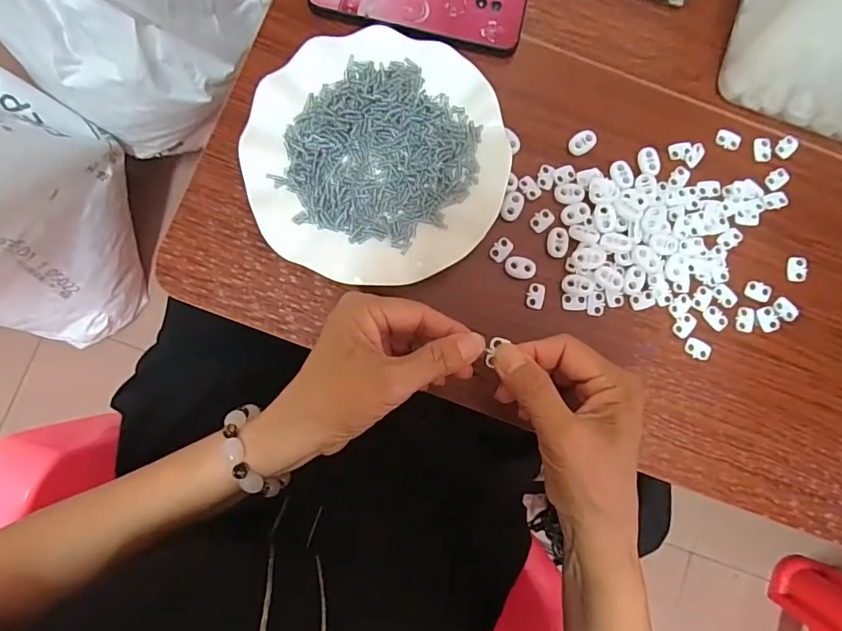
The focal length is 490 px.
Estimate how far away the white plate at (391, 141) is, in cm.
35.8
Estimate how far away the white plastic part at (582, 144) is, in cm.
38.3
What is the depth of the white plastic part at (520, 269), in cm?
36.6
